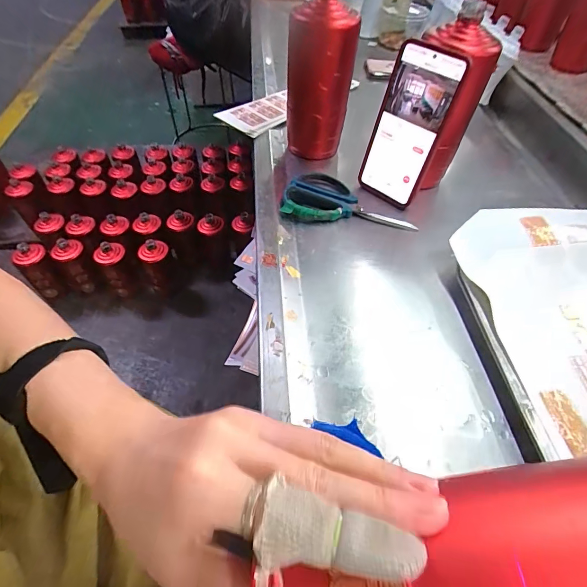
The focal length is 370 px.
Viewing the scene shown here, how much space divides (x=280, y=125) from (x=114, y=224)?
0.682 m

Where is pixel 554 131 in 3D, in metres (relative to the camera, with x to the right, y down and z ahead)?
(0.418, -0.259, 0.598)

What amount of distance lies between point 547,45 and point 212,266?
40.68 inches

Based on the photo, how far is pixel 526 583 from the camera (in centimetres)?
14.8

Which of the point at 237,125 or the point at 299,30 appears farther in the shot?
the point at 237,125

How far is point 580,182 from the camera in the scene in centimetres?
54.2

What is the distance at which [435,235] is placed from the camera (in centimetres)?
44.8

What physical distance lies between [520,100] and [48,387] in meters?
0.837

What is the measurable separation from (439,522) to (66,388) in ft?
0.707

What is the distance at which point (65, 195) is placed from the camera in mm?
1207

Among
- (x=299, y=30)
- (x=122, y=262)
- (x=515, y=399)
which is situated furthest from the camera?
(x=122, y=262)

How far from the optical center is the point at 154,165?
1263mm

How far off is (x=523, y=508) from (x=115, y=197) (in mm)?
1264

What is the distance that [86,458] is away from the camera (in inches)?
7.95

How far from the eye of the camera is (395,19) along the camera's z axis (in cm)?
88.2

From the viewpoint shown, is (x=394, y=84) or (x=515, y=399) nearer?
(x=515, y=399)

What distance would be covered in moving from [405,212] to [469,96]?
14.1cm

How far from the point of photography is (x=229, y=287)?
115.4 cm

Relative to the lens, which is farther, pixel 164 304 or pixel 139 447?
pixel 164 304

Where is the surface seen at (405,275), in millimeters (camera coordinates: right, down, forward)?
(121, -20, 404)

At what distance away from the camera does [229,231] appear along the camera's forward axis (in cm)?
118.9

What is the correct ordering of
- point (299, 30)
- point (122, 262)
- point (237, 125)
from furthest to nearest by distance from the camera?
1. point (122, 262)
2. point (237, 125)
3. point (299, 30)

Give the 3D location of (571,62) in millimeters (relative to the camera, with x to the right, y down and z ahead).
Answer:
(581, -484, 780)
